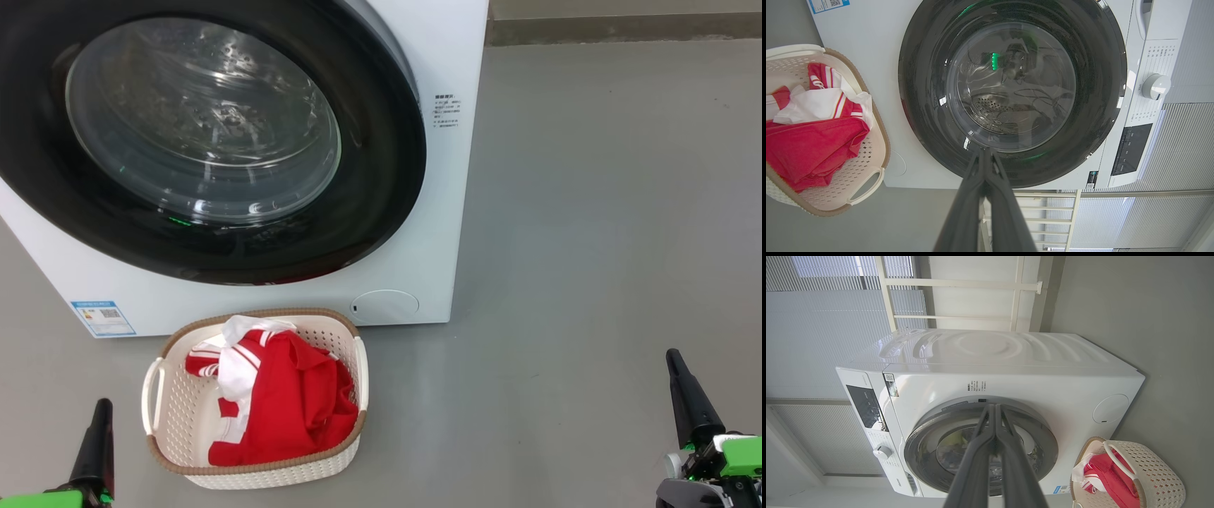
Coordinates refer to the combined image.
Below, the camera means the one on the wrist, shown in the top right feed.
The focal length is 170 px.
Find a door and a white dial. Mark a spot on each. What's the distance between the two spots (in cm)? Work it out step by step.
Door: at (1011, 87), depth ≈ 38.9 cm
White dial: at (1156, 85), depth ≈ 31.1 cm
Offset in the image plane ≈ 27.0 cm
Depth offset = 38.9 − 31.1 = 7.8 cm
Total distance = √(offset in the image plane² + depth offset²) = √(27.0² + 7.8²) = 28.1 cm
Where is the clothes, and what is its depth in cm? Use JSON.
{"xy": [812, 146], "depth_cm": 29.8}
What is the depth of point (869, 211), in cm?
50.8
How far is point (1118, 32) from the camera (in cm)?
27.4
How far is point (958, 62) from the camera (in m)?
0.377
